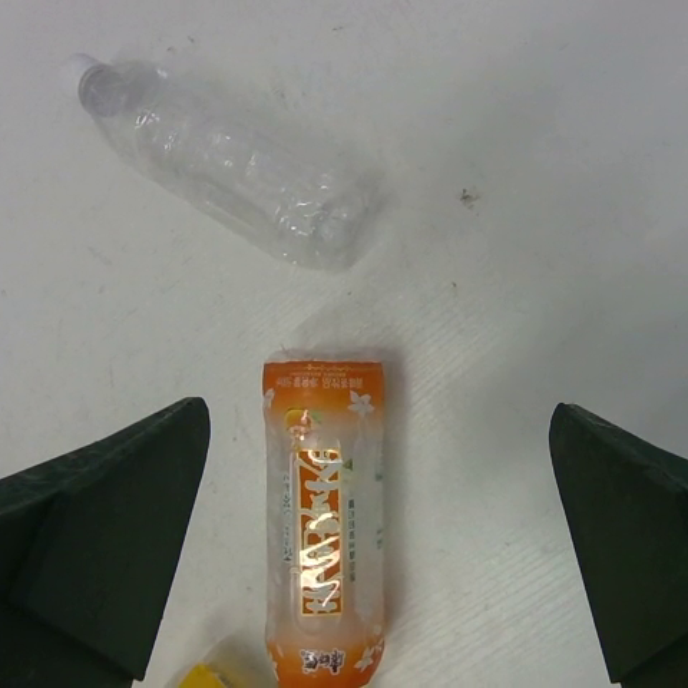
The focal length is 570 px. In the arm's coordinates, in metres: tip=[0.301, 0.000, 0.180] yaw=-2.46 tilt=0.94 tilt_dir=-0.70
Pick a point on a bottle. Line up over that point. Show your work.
Bottle: pixel (298, 204)
Going straight down, the gripper lands at: (463, 390)
Offset right in the picture ≈ -0.101 m
Offset up in the picture ≈ 0.114 m
Picture right, in the arm's axes = (cos(yaw), sin(yaw)) = (cos(-2.46), sin(-2.46)) = (-0.777, -0.630)
Picture up, in the arm's axes = (-sin(yaw), cos(yaw)) = (0.630, -0.777)
Move = offset right · picture right + offset up · picture up = -0.101 · (-0.777, -0.630) + 0.114 · (0.630, -0.777) = (0.150, -0.025) m
Target = tip + move = (0.301, 0.000) + (0.150, -0.025) = (0.451, -0.025) m
Distance to move = √(0.150² + (-0.025)²) = 0.152 m
Lined up before the move (within 0.02 m)? 0.152 ≥ 0.02, so no
